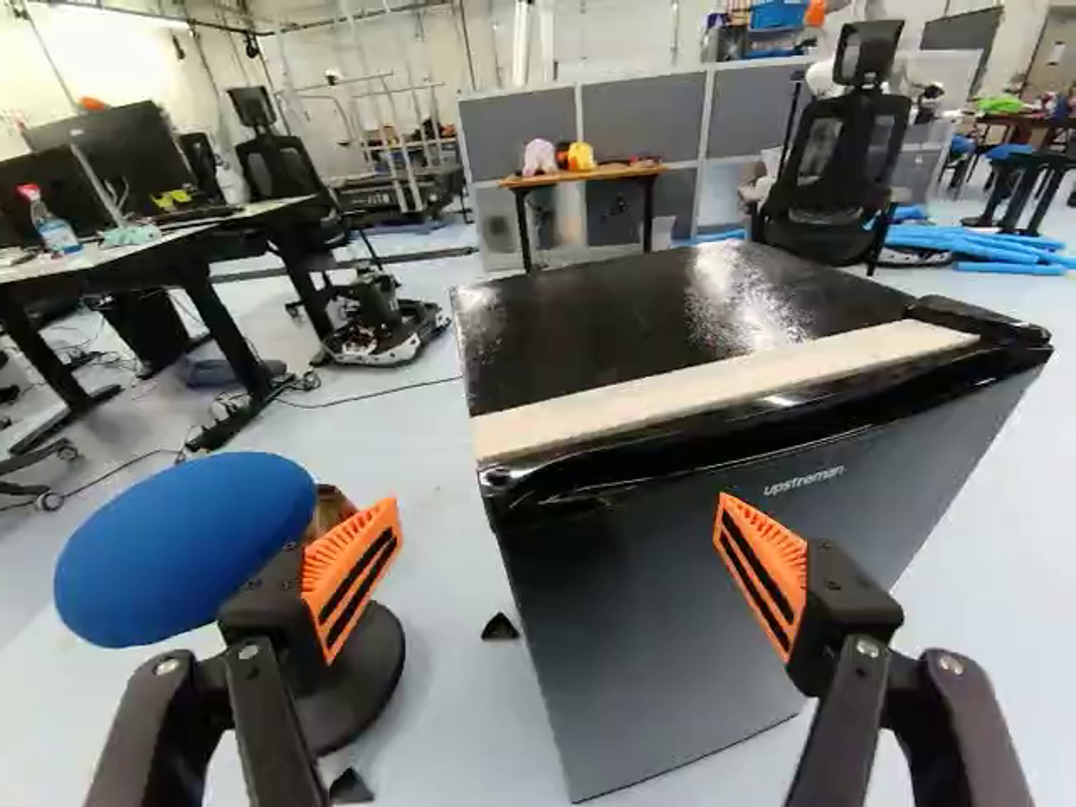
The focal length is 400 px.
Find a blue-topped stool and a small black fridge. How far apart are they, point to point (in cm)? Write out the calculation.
Blue-topped stool: at (210, 538), depth ≈ 49.6 cm
Small black fridge: at (644, 385), depth ≈ 31.1 cm
Difference across the image ≈ 52.9 cm
Depth difference = 49.6 - 31.1 = 18.5 cm
Straight-line distance = √(difference across the image² + depth difference²) = √(52.9² + 18.5²) = 56.0 cm
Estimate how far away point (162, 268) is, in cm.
117.4
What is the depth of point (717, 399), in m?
0.29
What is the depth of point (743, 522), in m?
0.15
